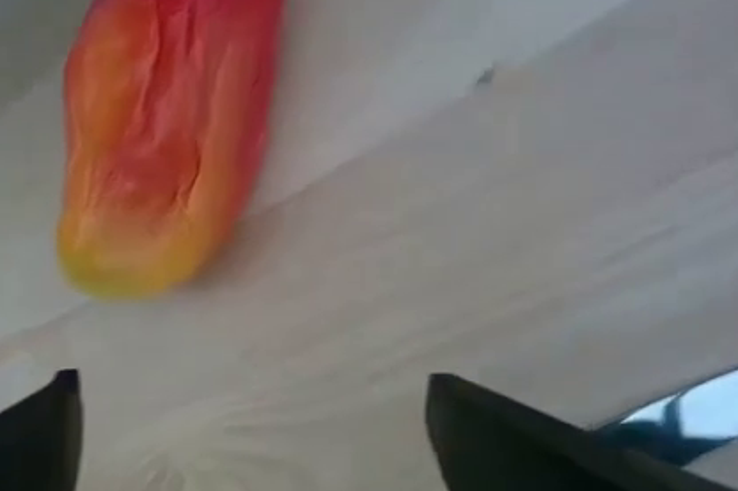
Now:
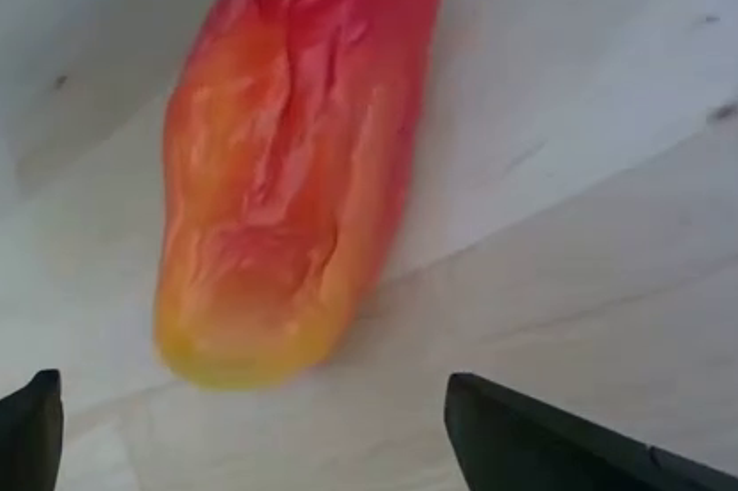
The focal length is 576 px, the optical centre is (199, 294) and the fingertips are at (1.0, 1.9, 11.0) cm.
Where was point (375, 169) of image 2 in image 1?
[231, 109]
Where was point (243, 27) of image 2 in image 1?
out of view
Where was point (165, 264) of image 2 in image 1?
[66, 194]
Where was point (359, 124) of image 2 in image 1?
[215, 73]
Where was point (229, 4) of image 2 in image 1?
out of view
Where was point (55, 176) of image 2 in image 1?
out of view
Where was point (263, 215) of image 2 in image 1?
[140, 147]
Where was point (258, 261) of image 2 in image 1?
[137, 185]
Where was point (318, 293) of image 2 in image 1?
[186, 209]
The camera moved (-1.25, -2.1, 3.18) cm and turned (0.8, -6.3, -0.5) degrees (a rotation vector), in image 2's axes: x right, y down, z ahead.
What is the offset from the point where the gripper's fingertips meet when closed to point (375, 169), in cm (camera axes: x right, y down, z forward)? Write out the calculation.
In image 1: (231, 109)
Lens distortion: small
Without the rotation = (231, 109) rotated by (-0.8, 6.3, 0.5) degrees = (296, 116)
Parallax in x = 296 - 375 = -79 px
Pixels from centre = 296 - 199 = 97 px
Depth = (focal length * move right - pixels from centre * move ahead) / parallax = (576 * (-1.25) - 97 * 3.18) / (-79) = (-720 - 308.46) / (-79) = -1028.46 / (-79) = 13.0 cm
Right of the camera = (x - centre x) * depth / focal length = (375 - 199) * 13.0 / 576 = 4.0 cm
Down from the camera = (y - centre y) * depth / focal length = (169 - 294) * 13.0 / 576 = -2.8 cm
Offset = (right, down, depth) - fingertips = (4.0, -2.8, 13.0) - (1.0, 1.9, 11.0) = (3.0, -4.7, 2.0) cm
Would closing now pinch that exact spot? no
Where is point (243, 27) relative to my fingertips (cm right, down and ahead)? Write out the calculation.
In image 1: out of view, so can't triangulate
Estimated depth ≈ 13.1 cm
Right of the camera = (x - centre x) * depth / focal length = (243 - 199) * 13.1 / 576 = 1.0 cm
Down from the camera = (y - centre y) * depth / focal length = (27 - 294) * 13.1 / 576 = -6.1 cm
Offset = (right, down, depth) - fingertips = (1.0, -6.1, 13.1) - (1.0, 1.9, 11.0) = (0.0, -8.0, 2.1) cm
Would closing now pinch that exact spot? no
